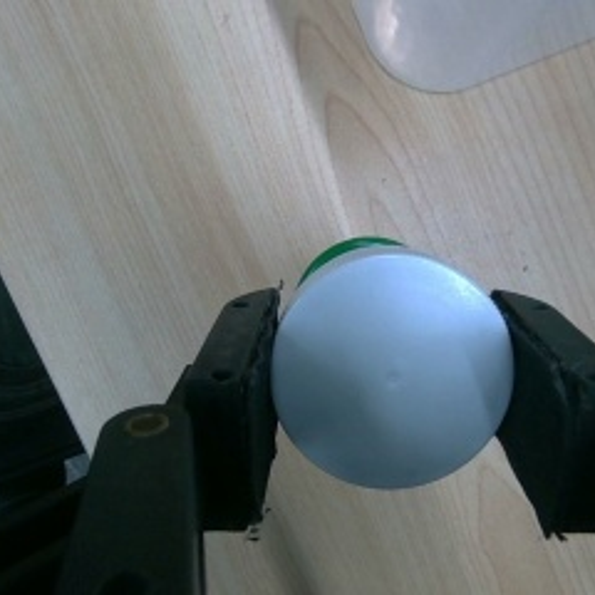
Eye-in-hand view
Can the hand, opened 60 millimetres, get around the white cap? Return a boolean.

True

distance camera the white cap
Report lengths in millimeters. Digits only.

81

